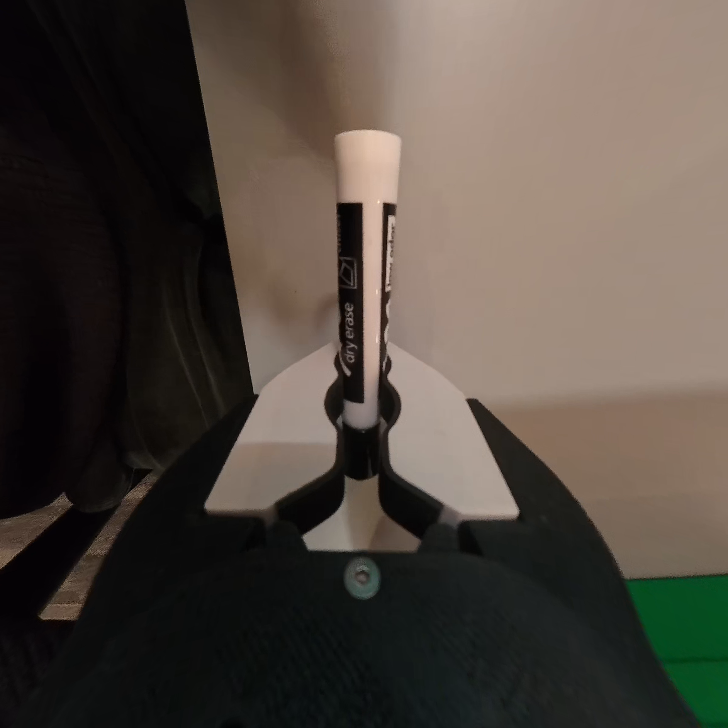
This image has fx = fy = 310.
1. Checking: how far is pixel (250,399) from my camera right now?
About 3.7 in.
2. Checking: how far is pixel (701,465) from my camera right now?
About 7.6 in.
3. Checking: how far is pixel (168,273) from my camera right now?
About 8.8 in.
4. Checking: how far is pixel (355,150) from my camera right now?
About 3.2 in.
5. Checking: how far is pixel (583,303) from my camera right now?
About 6.5 in.
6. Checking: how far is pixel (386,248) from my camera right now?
About 3.7 in.
